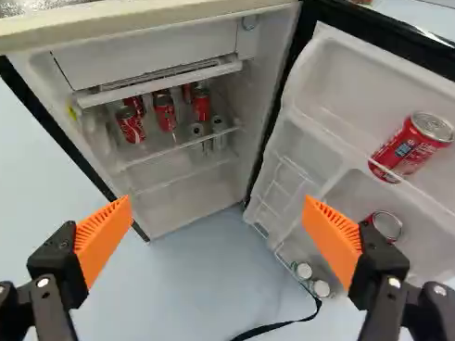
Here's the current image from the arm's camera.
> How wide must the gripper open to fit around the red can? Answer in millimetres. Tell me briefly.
Maybe 50 millimeters.
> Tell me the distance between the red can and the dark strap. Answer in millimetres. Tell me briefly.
Straight line: 731 millimeters.
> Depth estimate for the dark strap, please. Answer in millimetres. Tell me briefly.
Roughly 712 millimeters.
